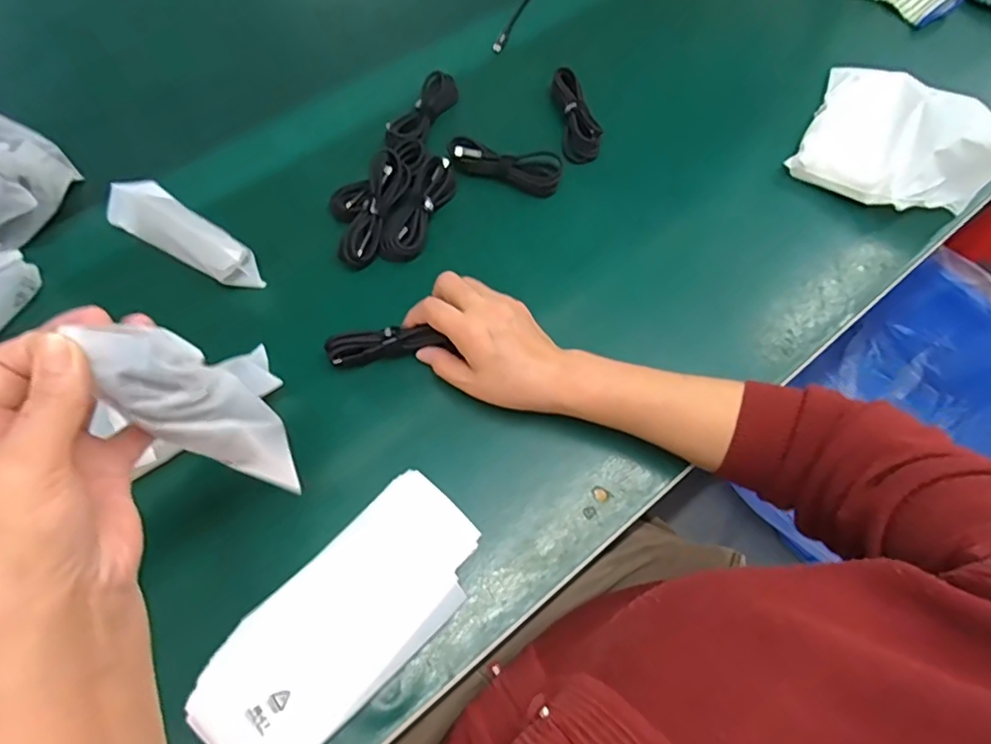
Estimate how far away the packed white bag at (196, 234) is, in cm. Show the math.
Opposite edges: (108, 199), (265, 283)
True size ≈ 15.7 cm
Apparent size = √((265 − 108)² + (283 − 199)²) = 178 px
Focal length ≈ 550 px
Distance from the camera = focal length × true size ÷ apparent size = 550 × 15.7 ÷ 178 = 48.5 cm
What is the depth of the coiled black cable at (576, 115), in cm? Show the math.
Opposite edges: (567, 67), (586, 163)
True size ≈ 10.1 cm
Apparent size = √((586 − 567)² + (163 − 67)²) = 98 px
Distance from the camera = focal length × true size ÷ apparent size = 550 × 10.1 ÷ 98 = 56.7 cm
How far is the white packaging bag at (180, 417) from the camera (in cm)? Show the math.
Opposite edges: (59, 329), (294, 464)
True size ≈ 13.9 cm
Apparent size = √((294 − 59)² + (464 − 329)²) = 271 px
Distance from the camera = focal length × true size ÷ apparent size = 550 × 13.9 ÷ 271 = 28.2 cm
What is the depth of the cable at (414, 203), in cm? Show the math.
Opposite edges: (447, 158), (388, 261)
True size ≈ 10.9 cm
Apparent size = √((447 − 388)² + (261 − 158)²) = 119 px
Distance from the camera = focal length × true size ÷ apparent size = 550 × 10.9 ÷ 119 = 50.4 cm
